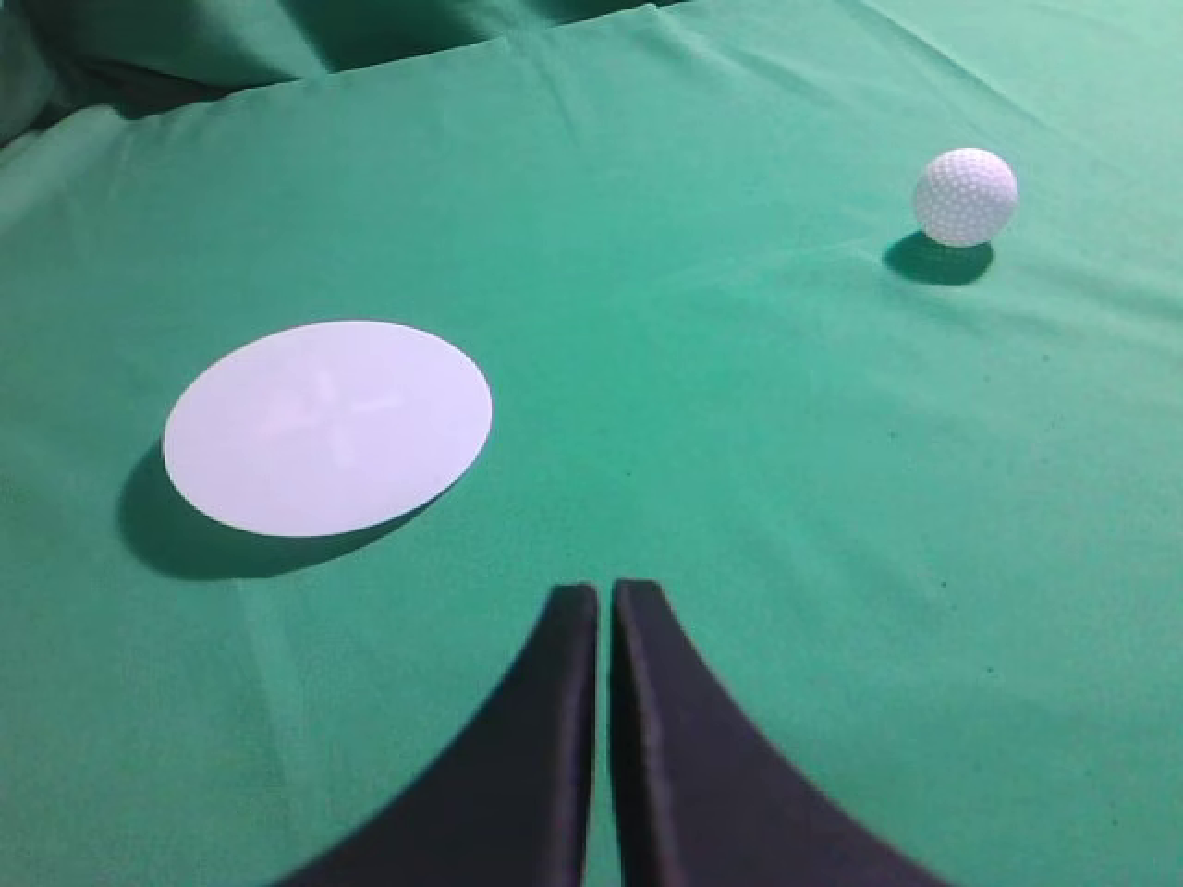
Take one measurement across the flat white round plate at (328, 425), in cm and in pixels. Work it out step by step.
Actual size ≈ 12.0 cm
Edge pixels: (163, 456), (493, 401)
Size in the image = √((493 − 163)² + (456 − 401)²) = 335 px
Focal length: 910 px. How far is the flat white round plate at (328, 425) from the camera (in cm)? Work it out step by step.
Depth = focal length × actual size / size in the image = 910 × 12.0 / 335 = 32.6 cm
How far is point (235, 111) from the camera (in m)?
0.627
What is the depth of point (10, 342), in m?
0.428
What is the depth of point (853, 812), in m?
0.220
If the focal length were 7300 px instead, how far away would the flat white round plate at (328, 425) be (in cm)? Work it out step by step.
Depth = focal length × actual size / size in the image = 7300 × 12.0 / 335 = 261.5 cm
